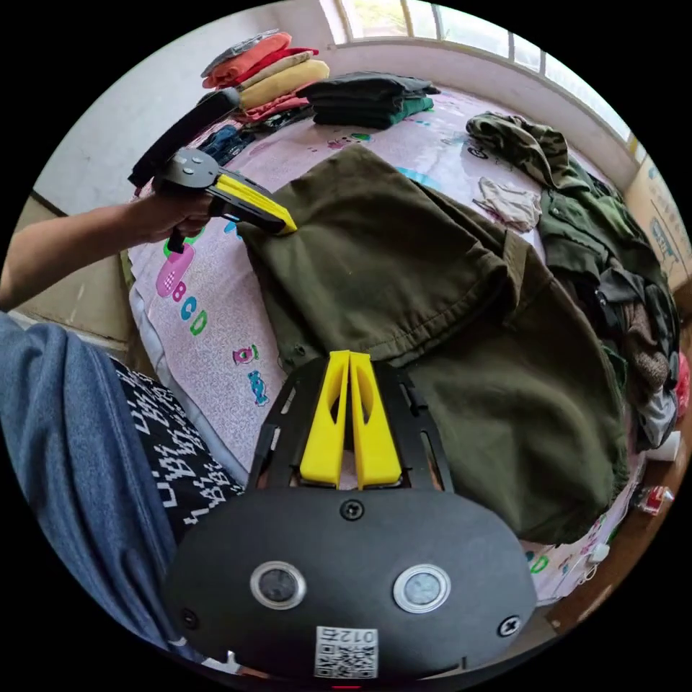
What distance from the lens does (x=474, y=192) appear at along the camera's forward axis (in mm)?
302

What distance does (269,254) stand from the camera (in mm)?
263

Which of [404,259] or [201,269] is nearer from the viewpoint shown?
[404,259]

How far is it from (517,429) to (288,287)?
34.1cm

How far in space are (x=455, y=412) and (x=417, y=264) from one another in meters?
0.187

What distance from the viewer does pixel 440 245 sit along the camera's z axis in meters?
0.219

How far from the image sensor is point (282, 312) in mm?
261

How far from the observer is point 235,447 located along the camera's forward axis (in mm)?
259

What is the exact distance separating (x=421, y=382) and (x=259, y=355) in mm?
231

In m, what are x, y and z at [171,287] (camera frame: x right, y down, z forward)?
(-0.423, -0.155, 0.359)

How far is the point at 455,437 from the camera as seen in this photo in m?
0.195

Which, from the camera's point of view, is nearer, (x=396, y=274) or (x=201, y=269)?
(x=396, y=274)

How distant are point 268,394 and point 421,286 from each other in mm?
253

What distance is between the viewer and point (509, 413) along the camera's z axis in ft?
0.633

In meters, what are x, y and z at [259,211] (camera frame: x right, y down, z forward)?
(-0.116, -0.183, 0.210)

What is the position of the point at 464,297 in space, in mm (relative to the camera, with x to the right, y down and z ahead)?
(140, -66, 214)

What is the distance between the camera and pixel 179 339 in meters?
0.316

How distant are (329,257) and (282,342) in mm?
132

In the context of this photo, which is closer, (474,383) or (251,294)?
(474,383)

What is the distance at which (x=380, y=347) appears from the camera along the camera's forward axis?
229 mm

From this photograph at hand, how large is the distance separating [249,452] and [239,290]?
0.267 m
